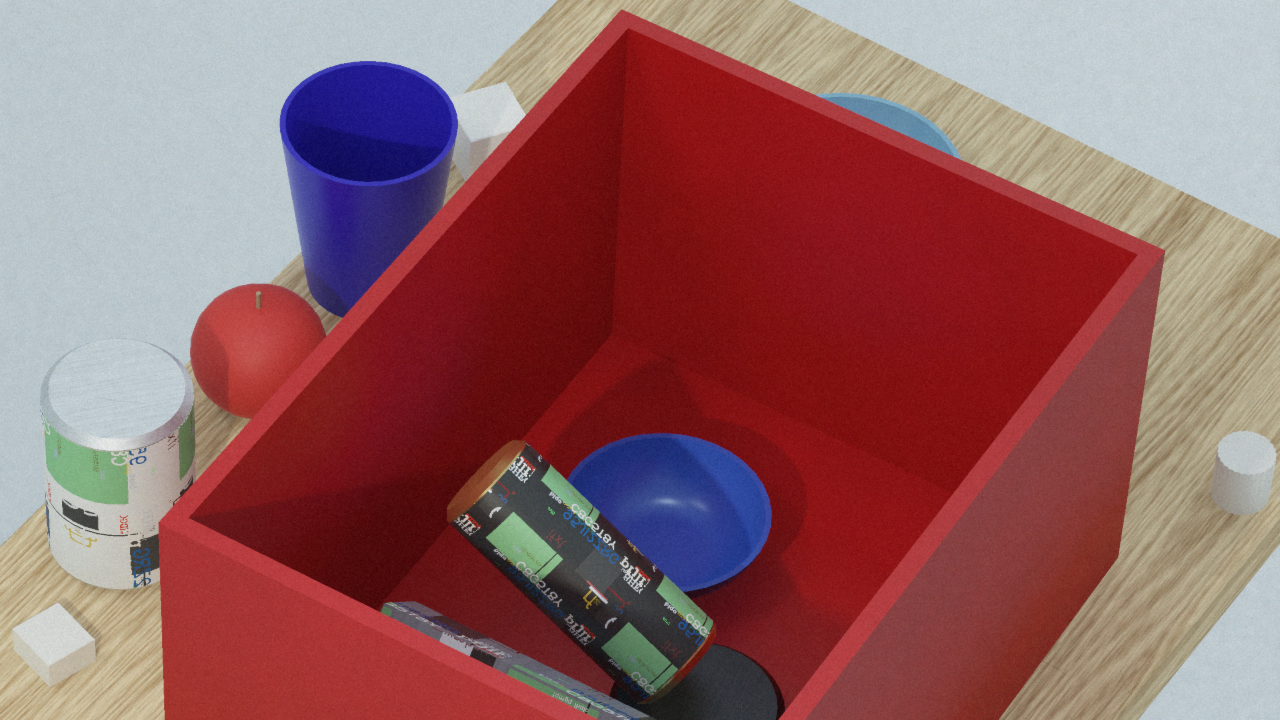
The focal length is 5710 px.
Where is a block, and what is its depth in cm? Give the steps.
Pixel: (54, 644)
Edges: (37, 614), (71, 674)
Apparent span = √((71 - 37)² + (674 - 614)²) = 69 px
Physical span ≈ 3.4 cm
Depth = focal length · physical span / apparent span = 5710 · 3.4 / 69 = 281.4 cm
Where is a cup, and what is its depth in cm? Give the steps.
Pixel: (364, 170)
Edges: (292, 199), (449, 171)
Apparent span = √((449 - 292)² + (199 - 171)²) = 159 px
Physical span ≈ 8.2 cm
Depth = focal length · physical span / apparent span = 5710 · 8.2 / 159 = 294.5 cm
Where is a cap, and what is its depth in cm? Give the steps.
Pixel: (1243, 473)
Edges: (1235, 514), (1250, 432)
Apparent span = √((1250 - 1235)² + (514 - 432)²) = 83 px
Physical span ≈ 4.2 cm
Depth = focal length · physical span / apparent span = 5710 · 4.2 / 83 = 288.9 cm
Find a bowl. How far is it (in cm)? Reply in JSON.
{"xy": [680, 506], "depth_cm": 285.3}
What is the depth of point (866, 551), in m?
2.84
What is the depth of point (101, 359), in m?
2.77
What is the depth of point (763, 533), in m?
2.81
